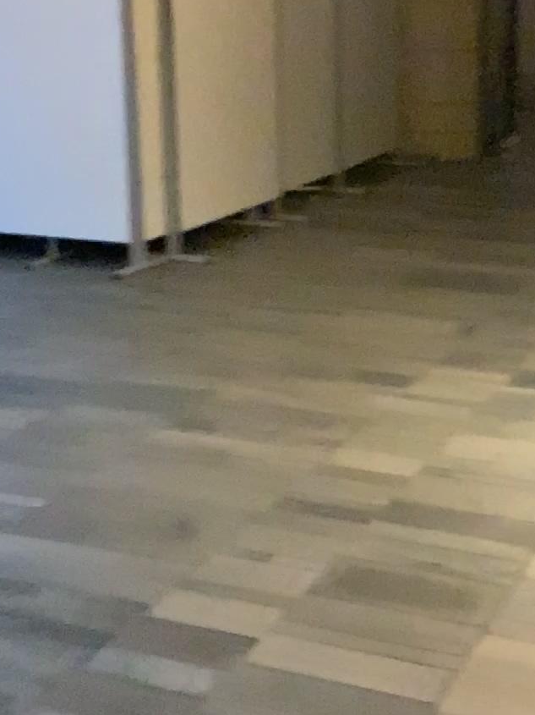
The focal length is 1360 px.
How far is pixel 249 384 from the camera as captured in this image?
479 centimetres

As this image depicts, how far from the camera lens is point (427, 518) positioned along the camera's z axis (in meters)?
3.69

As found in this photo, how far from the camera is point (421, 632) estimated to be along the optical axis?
3.08m

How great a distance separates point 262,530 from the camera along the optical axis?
3627 mm

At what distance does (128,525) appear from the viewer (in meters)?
3.68
